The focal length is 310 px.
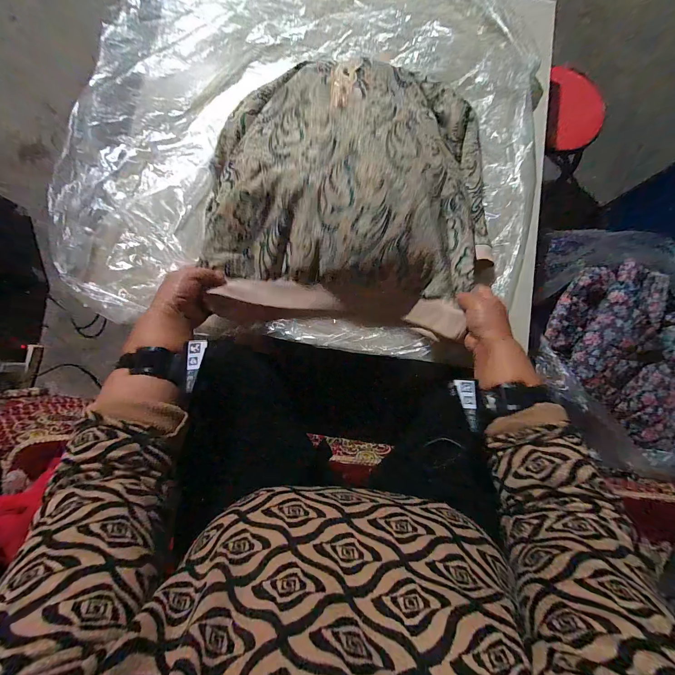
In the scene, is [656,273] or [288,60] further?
[656,273]

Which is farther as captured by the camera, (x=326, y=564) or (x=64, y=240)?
(x=64, y=240)

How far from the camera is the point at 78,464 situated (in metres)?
0.29

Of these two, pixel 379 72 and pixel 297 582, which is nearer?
pixel 297 582

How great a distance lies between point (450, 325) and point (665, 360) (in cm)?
53.9

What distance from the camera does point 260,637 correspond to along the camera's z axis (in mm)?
180

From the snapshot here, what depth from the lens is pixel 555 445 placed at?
333 mm

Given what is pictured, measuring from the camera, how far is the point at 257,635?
0.18 metres

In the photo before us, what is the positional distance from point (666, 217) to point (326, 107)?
926 mm

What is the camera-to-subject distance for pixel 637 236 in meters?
0.66

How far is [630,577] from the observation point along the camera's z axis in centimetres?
22.6

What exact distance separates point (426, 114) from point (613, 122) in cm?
136.5

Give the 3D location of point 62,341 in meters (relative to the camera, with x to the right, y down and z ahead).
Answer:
(-0.777, 0.012, 0.875)

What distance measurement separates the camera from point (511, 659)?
0.16 meters

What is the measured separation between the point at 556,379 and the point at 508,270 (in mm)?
239

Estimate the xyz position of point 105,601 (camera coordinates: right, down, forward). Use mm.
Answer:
(-144, 163, 192)

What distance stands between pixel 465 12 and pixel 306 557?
0.97m

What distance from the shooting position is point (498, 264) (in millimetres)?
569

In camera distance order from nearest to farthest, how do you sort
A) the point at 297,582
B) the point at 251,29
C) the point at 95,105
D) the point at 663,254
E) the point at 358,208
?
1. the point at 297,582
2. the point at 358,208
3. the point at 95,105
4. the point at 251,29
5. the point at 663,254

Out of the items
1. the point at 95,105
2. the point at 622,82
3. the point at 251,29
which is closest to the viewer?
the point at 95,105

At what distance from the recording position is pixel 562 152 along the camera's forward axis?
0.76 metres

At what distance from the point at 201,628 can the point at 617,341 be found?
78.6cm

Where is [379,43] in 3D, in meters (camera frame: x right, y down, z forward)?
(0.082, -0.572, 0.603)
